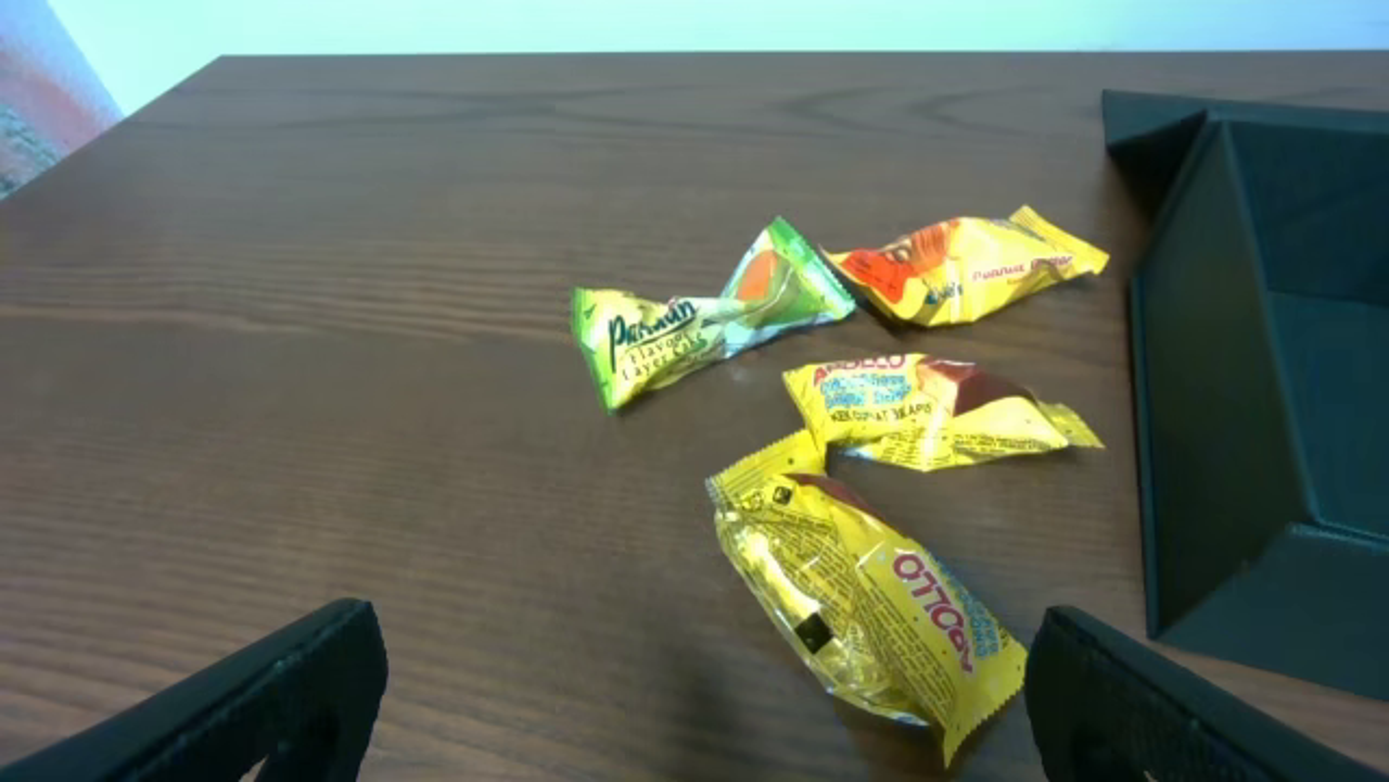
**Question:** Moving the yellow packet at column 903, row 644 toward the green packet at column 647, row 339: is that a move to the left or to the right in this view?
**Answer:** left

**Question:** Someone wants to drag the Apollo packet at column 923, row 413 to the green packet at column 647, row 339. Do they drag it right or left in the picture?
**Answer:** left

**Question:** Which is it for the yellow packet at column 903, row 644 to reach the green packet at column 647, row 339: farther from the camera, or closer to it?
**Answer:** farther

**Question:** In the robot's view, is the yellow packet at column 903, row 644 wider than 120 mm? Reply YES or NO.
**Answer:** NO

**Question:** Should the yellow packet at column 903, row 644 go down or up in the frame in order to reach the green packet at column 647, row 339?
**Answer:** up

